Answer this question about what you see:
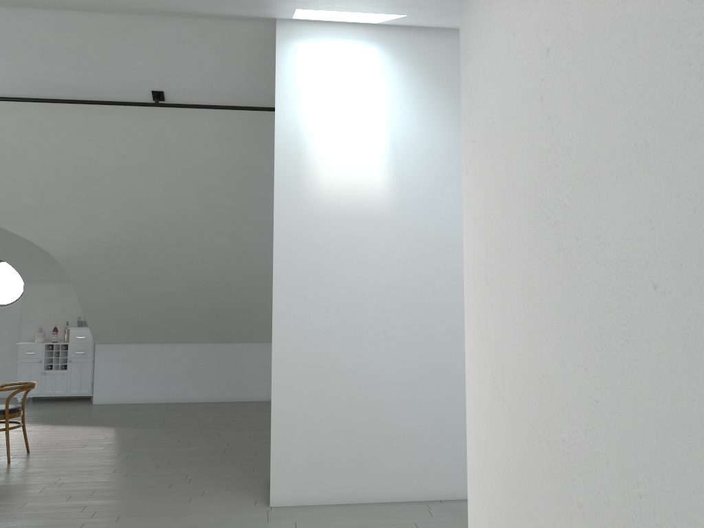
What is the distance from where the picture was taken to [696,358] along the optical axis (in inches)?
35.6

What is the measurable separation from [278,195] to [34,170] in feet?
11.8

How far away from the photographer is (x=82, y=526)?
419 cm

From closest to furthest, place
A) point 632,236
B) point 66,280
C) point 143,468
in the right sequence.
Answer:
point 632,236 → point 143,468 → point 66,280

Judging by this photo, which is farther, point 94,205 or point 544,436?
point 94,205

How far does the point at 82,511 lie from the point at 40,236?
4.14m

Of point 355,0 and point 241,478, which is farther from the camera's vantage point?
point 241,478

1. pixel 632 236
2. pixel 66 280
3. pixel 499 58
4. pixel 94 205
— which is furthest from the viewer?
pixel 66 280

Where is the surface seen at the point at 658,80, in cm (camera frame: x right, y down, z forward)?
(50, -27, 100)

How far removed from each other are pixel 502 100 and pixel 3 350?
416 inches

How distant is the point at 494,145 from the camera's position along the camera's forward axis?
1768 mm

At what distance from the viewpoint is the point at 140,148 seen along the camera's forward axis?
6672 mm

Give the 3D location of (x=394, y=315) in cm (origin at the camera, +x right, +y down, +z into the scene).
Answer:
(34, 56, 484)

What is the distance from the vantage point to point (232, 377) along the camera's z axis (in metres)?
9.58

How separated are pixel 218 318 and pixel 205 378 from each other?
1111 mm

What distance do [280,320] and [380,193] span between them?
4.22ft

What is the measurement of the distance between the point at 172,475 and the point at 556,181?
16.6 feet

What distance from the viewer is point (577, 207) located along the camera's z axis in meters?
1.27

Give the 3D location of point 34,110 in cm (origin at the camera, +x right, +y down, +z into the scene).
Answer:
(-324, -138, 621)

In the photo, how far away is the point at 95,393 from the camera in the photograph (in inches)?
367

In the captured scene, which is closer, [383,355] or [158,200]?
[383,355]

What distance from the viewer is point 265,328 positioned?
9391 millimetres

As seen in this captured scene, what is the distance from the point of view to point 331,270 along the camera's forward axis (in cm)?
482
